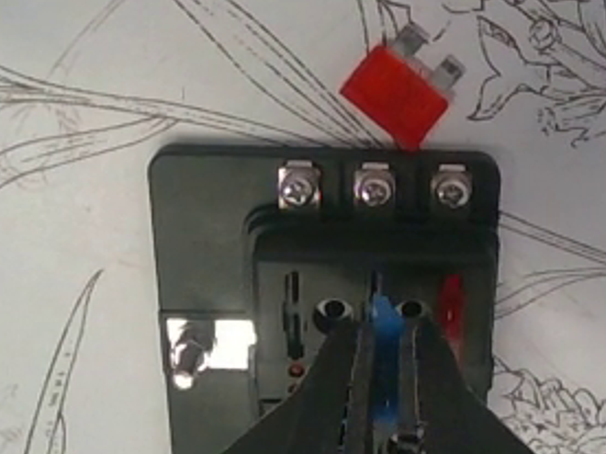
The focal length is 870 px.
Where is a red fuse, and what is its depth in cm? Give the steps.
Location: (405, 97)
Opposite edges: (369, 55), (442, 115)
Span in pixels = √((442 − 369)² + (115 − 55)²) = 94 px
Actual span ≈ 1.8 cm
Distance from the camera = focal length × actual span / span in pixels = 870 × 1.8 / 94 = 16.7 cm
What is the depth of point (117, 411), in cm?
19.8
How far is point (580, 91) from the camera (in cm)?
17.1
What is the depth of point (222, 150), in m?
0.173
